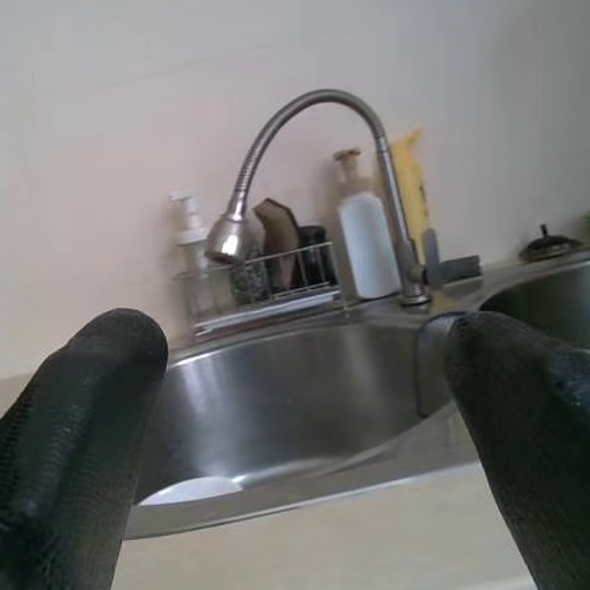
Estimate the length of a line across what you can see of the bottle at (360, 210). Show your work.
Actual size: about 18.6 cm
Endpoints: (346, 151), (381, 297)
Size in the image = sqrt((381 - 346)^2 + (297 - 151)^2) = 150 px
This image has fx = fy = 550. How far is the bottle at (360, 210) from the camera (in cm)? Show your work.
Depth = focal length * actual size / size in the image = 550 * 18.6 / 150 = 68.2 cm
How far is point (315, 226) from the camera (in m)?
0.704
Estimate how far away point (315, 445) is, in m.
0.636
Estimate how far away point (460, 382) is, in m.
0.096
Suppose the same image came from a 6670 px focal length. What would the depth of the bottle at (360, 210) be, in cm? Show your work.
Depth = focal length * actual size / size in the image = 6670 * 18.6 / 150 = 827.1 cm
